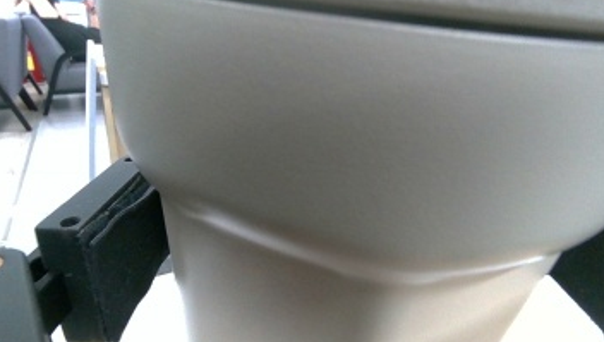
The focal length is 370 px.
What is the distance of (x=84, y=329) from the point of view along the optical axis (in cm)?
7.5

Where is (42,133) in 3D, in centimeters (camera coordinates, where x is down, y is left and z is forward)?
(-27.3, 187.8, 266.2)

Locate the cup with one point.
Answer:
[350, 164]

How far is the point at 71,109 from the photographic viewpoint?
3.193m

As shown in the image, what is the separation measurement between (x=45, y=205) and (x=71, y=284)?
2.128 meters

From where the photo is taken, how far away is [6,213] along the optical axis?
1714 millimetres

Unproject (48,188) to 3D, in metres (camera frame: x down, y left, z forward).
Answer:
(0.090, 1.337, 1.959)

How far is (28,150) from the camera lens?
7.729 ft

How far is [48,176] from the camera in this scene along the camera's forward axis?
2.087 meters

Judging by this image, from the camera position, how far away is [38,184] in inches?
78.19

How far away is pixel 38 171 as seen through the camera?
213.2cm

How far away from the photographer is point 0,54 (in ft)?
8.216
